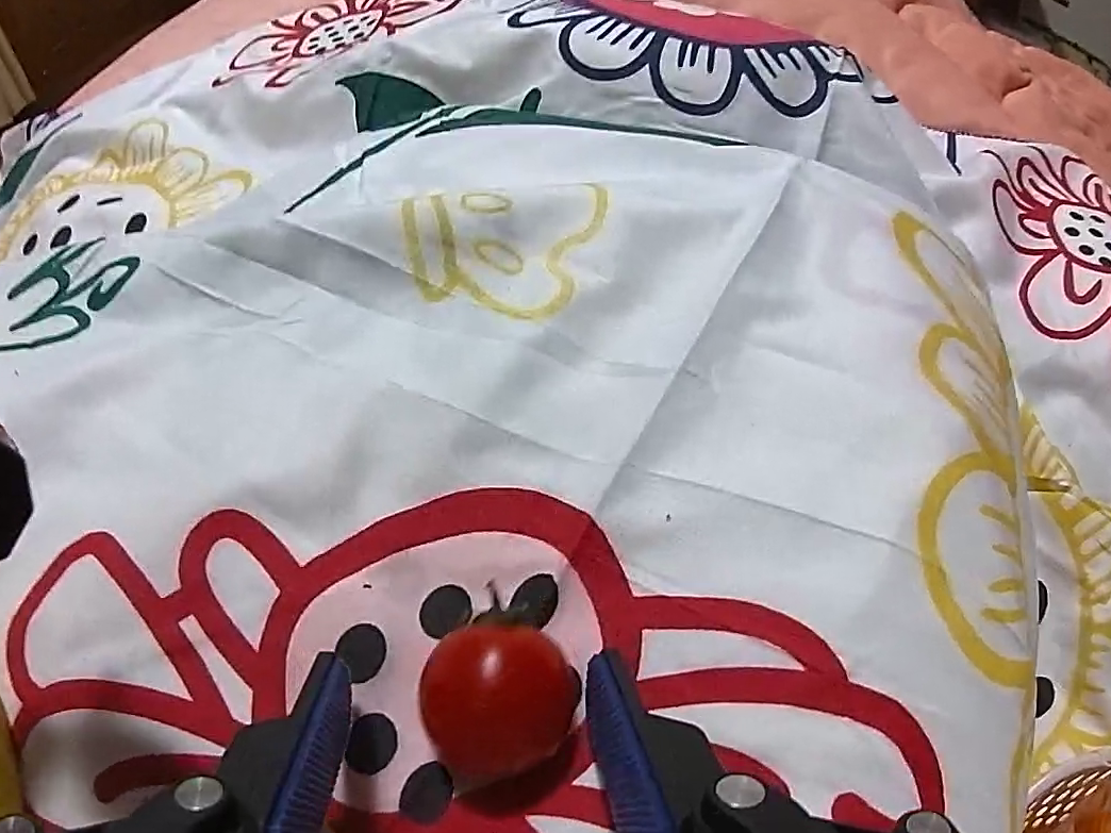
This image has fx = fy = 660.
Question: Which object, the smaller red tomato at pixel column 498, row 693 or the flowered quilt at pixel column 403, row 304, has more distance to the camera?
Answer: Of the smaller red tomato at pixel column 498, row 693 and the flowered quilt, the camera is farther from the flowered quilt.

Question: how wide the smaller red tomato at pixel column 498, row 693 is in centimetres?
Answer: Side to side, the width of the smaller red tomato at pixel column 498, row 693 is about 2.8 centimeters.

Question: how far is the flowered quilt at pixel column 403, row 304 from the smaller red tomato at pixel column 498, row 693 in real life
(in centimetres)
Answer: The distance of the smaller red tomato at pixel column 498, row 693 from the flowered quilt at pixel column 403, row 304 is about 11.2 centimeters.

